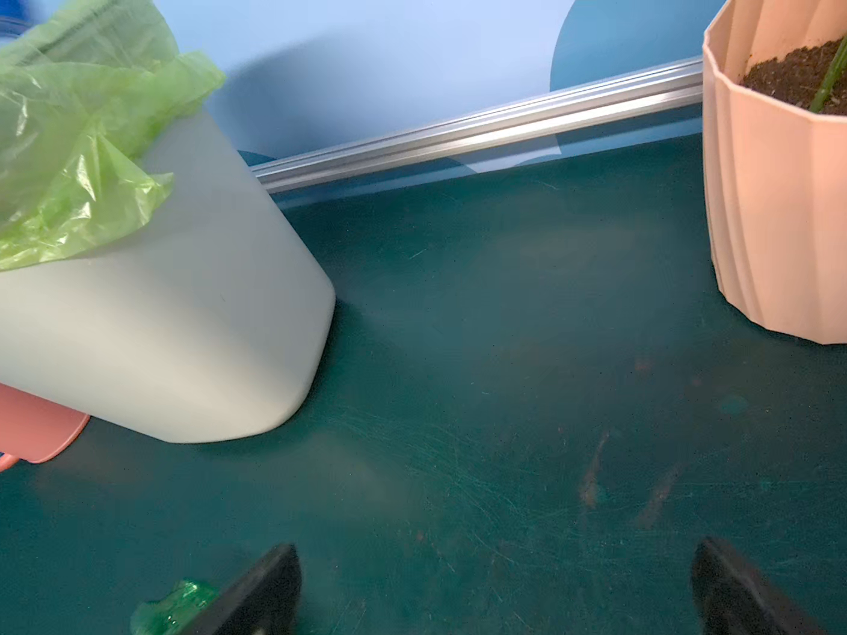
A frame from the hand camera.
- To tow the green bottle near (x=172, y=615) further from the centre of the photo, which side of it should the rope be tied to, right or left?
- Left.
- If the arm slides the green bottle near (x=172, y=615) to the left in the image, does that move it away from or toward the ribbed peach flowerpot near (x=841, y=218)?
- Away from.
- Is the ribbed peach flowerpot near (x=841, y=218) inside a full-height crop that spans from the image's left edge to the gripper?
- No.
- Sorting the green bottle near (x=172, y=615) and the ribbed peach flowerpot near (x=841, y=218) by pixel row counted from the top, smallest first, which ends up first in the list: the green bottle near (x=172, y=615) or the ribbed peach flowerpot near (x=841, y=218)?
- The ribbed peach flowerpot.
